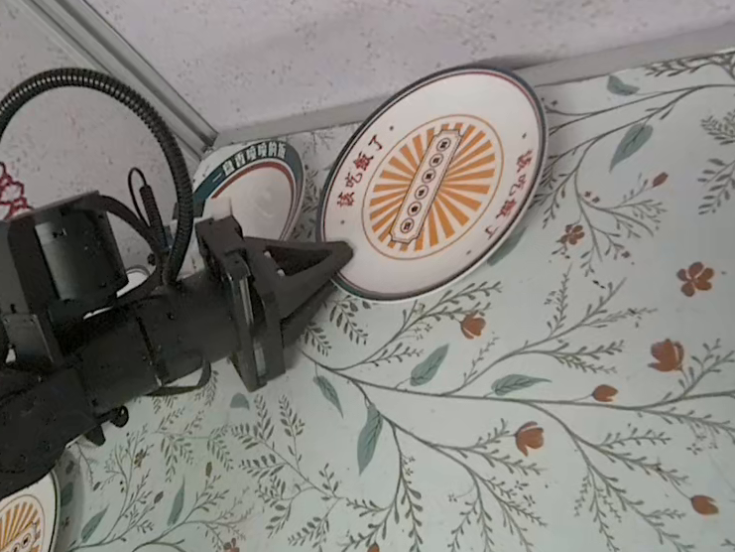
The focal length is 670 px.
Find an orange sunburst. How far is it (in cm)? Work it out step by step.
Location: (433, 187)
Edges: (397, 257), (468, 117)
Apparent span = sqrt((468 - 397)^2 + (257 - 117)^2) = 157 px
Actual span: about 11.0 cm
Depth = focal length * actual span / apparent span = 670 * 11.0 / 157 = 46.9 cm
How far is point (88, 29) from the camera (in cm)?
69.0
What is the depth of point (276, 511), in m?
0.414
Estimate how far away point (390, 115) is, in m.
0.528
